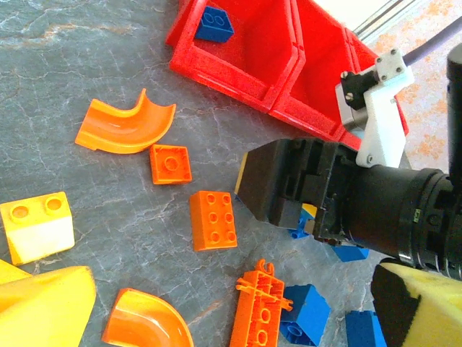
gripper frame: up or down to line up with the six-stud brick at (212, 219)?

For pointing at the six-stud brick at (212, 219), the required vertical shift in the tool frame is down.

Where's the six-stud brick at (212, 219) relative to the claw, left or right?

I'm going with left.

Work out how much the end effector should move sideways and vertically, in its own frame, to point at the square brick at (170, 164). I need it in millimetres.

To center the square brick at (170, 164) on the tool axis, the gripper moves 52mm left and 27mm down.

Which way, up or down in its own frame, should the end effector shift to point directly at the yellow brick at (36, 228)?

In the end effector's frame, pointing straight at the yellow brick at (36, 228) requires the gripper to move down.

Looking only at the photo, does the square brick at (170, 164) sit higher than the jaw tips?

Yes.

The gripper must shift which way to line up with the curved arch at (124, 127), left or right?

I'm going with left.

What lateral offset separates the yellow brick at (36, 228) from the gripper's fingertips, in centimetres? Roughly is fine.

11cm left to line up with the yellow brick at (36, 228).

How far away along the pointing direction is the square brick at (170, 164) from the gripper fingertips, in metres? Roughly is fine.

0.15m in the pointing direction.

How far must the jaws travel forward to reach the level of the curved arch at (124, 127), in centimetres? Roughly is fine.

15cm.

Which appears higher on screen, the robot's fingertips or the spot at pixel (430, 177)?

In the camera image, the spot at pixel (430, 177) appears higher than the robot's fingertips.

